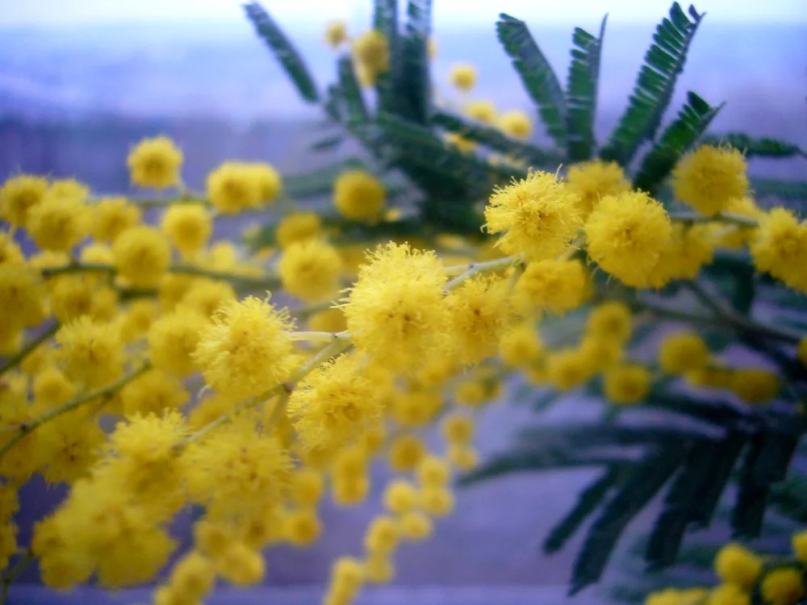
<question>Tell me the width of the small round flower ball @ [533, 217] in the real world. A rough figure will do.</question>
<answer>About 10 mm.</answer>
<question>I need the width of the yellow pompom flower @ [399, 308]. A rough figure will do.</question>
<answer>About 11 mm.</answer>
